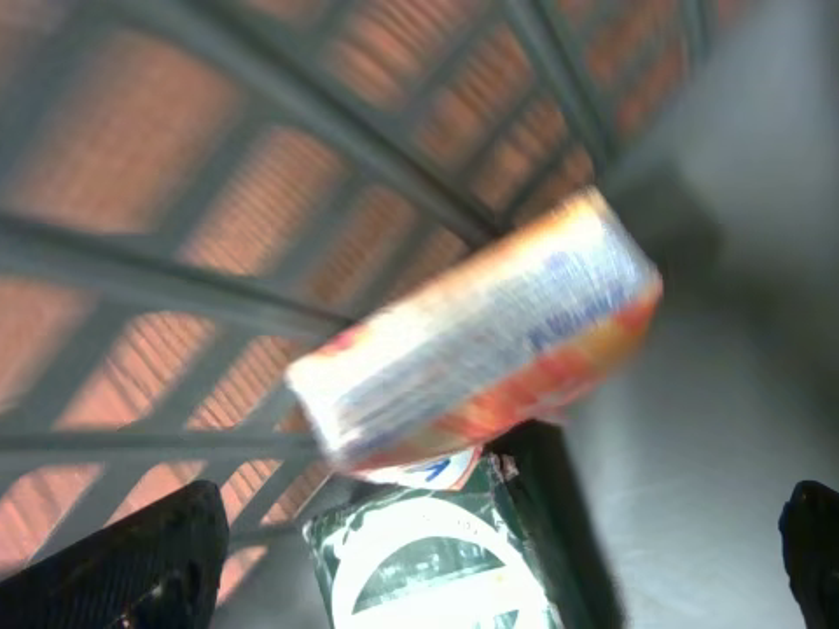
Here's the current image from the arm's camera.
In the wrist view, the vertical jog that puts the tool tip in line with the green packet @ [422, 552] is two inches down.
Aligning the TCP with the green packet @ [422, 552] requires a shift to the left.
